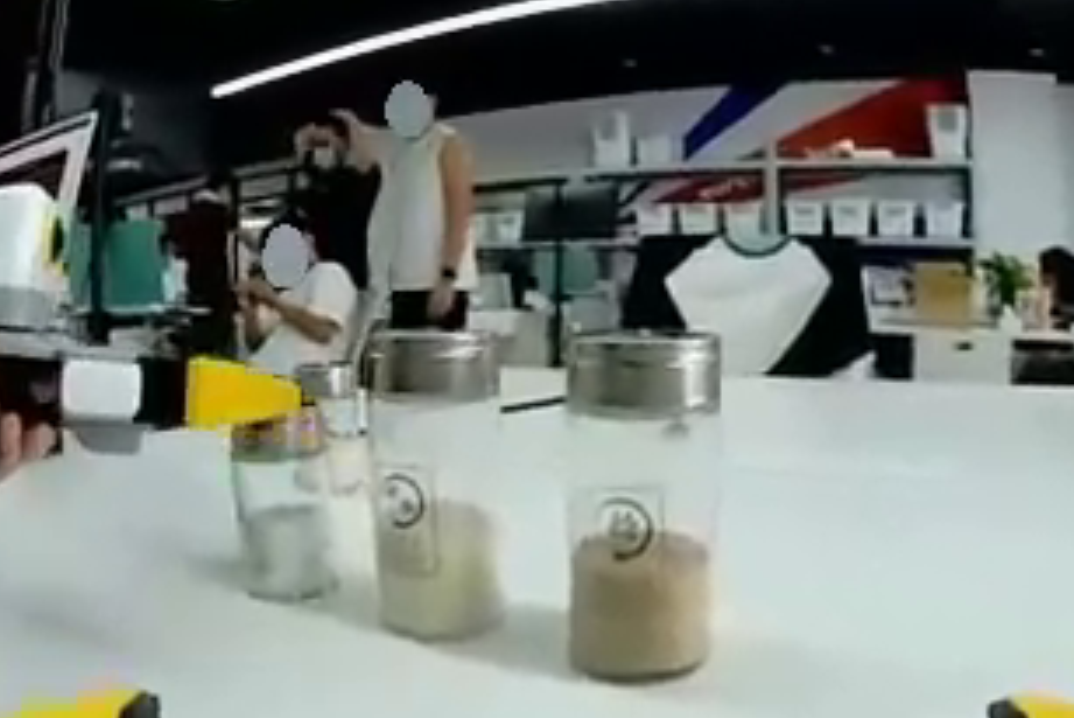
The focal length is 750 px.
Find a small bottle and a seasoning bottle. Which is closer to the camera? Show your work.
Small bottle: pixel (274, 453), depth: about 31.0 cm
Seasoning bottle: pixel (638, 390), depth: about 23.7 cm
Compare the depths: 23.7 < 31.0
Answer: seasoning bottle
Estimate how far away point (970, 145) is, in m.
4.178
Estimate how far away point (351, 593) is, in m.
0.330
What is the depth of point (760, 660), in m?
0.264
